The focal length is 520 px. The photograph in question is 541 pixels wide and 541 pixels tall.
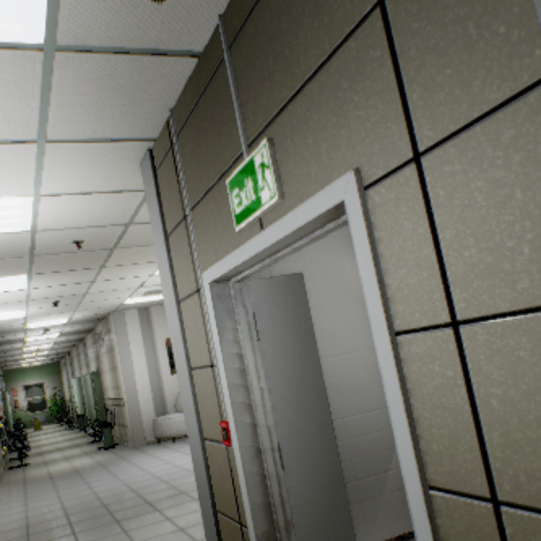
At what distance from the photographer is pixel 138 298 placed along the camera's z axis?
1084 cm

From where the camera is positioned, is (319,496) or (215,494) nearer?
(319,496)

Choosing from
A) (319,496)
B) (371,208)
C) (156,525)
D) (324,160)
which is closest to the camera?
(371,208)

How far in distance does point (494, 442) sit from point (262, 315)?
1.85 meters

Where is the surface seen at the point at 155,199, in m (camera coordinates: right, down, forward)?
(-0.88, -0.52, 3.88)

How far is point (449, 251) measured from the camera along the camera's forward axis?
61.0 inches

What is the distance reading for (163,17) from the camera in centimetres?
256

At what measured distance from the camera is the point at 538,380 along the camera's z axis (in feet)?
4.40

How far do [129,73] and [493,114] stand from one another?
2.16m

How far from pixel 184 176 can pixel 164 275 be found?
2.81 feet

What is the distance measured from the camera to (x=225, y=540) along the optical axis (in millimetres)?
3404

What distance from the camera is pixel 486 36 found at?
1.40 m

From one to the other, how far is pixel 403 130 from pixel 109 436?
12414 millimetres

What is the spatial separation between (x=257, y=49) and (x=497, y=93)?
1.29 m

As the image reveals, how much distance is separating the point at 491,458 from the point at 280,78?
1.62 metres

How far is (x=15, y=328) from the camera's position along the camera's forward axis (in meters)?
11.7

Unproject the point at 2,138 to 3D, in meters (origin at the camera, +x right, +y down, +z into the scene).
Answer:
(-1.74, -0.84, 3.26)

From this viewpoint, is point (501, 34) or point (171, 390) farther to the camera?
point (171, 390)

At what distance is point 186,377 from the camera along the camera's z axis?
3.69 m

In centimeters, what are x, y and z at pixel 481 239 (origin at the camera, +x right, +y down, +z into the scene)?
(54, -7, 145)

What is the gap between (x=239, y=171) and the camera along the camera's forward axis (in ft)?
8.50

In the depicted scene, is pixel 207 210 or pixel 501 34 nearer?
pixel 501 34

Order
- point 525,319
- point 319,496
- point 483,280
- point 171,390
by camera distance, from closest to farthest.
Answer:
point 525,319 < point 483,280 < point 319,496 < point 171,390
